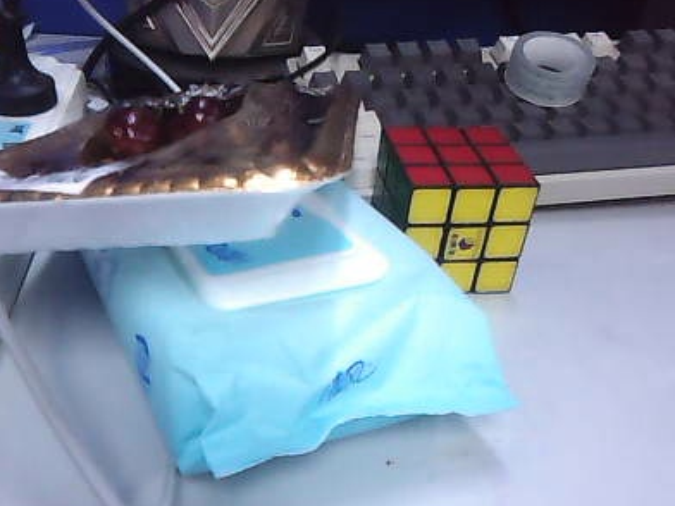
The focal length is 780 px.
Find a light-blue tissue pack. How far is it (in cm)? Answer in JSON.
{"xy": [248, 386], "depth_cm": 24.5}
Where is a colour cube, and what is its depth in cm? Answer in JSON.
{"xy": [455, 186], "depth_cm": 31.7}
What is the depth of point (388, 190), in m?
0.353
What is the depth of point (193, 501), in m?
0.258
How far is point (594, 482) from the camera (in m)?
0.269
